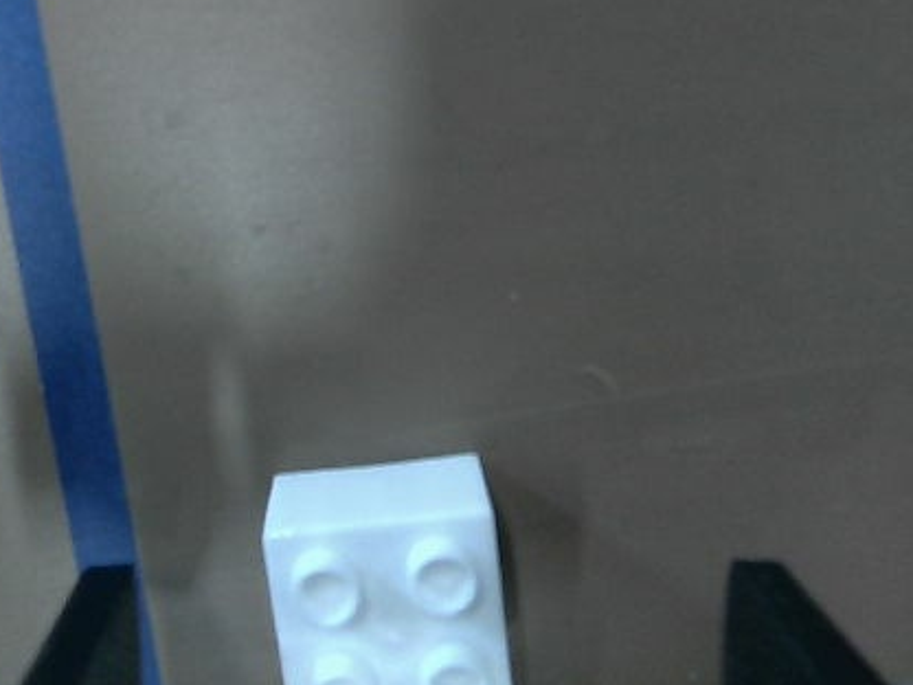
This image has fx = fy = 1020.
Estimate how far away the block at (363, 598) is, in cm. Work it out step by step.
Physical size ≈ 3.2 cm
Edges: (272, 608), (501, 583)
Apparent size = √((501 - 272)² + (608 - 583)²) = 230 px
Depth = focal length · physical size / apparent size = 1020 · 3.2 / 230 = 14.2 cm
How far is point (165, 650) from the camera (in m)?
0.170
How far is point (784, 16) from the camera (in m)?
0.146
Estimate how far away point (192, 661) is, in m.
0.170
